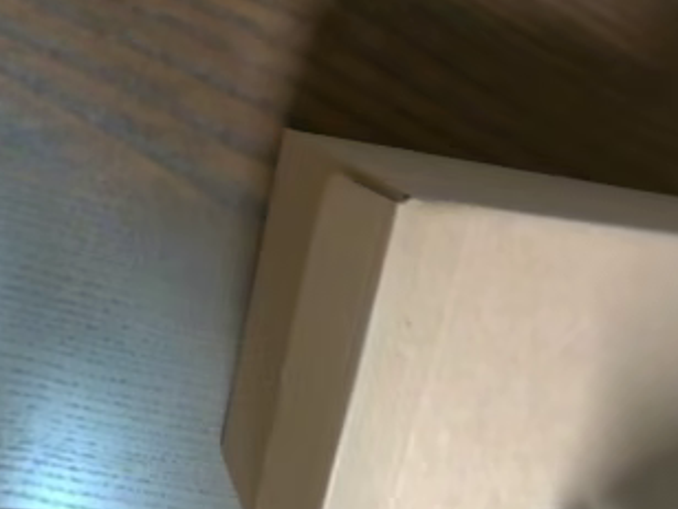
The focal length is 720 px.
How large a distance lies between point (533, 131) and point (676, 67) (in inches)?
2.68

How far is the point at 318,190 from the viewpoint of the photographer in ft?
0.70

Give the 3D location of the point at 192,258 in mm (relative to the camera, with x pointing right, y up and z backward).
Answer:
(-54, -2, -258)

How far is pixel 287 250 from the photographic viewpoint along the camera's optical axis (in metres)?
0.24

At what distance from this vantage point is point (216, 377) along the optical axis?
0.28m

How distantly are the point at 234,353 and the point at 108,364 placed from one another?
48 mm

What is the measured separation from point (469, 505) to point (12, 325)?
16.4cm

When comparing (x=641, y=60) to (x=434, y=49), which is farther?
(x=641, y=60)

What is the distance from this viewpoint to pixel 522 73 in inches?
11.09

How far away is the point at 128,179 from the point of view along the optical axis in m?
0.24

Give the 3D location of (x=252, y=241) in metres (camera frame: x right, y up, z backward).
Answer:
(-0.033, 0.005, -0.264)

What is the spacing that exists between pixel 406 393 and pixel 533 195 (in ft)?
0.24

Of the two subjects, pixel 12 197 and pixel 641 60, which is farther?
pixel 641 60

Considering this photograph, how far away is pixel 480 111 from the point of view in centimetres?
28.1

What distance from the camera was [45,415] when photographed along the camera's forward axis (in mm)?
257

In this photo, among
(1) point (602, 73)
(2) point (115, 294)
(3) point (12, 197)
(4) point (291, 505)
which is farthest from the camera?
(1) point (602, 73)

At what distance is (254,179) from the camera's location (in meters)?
0.26

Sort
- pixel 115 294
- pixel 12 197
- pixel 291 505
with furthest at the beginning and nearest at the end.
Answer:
pixel 115 294, pixel 12 197, pixel 291 505

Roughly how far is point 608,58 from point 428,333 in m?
0.17

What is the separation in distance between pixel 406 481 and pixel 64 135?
15.1 centimetres

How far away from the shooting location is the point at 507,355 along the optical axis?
0.19 metres

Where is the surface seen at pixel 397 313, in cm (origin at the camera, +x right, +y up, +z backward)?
(1.4, -1.4, -17.3)

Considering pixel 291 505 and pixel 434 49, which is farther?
pixel 434 49
